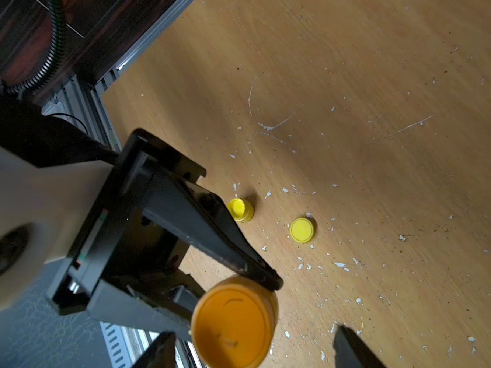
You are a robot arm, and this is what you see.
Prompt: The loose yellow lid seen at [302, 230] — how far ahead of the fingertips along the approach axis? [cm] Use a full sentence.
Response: The along-axis distance from the fingertips to the loose yellow lid seen at [302, 230] works out to 22.8cm.

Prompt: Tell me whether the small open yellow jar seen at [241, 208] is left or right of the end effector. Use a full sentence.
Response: For alignment with the small open yellow jar seen at [241, 208], the direction of travel is left.

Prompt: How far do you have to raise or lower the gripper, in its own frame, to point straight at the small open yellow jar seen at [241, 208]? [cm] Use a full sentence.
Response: For the arm to point straight at the small open yellow jar seen at [241, 208], its up/down shift in the end effector's frame is 8.0cm down.

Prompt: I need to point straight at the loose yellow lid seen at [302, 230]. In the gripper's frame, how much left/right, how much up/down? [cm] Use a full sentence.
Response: The sideways and vertical offset from the gripper's axis to the loose yellow lid seen at [302, 230] is 7.2cm to the right and 9.7cm down.

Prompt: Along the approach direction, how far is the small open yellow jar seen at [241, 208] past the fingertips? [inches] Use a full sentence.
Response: To be level with the small open yellow jar seen at [241, 208], the gripper must still advance 10.1in.

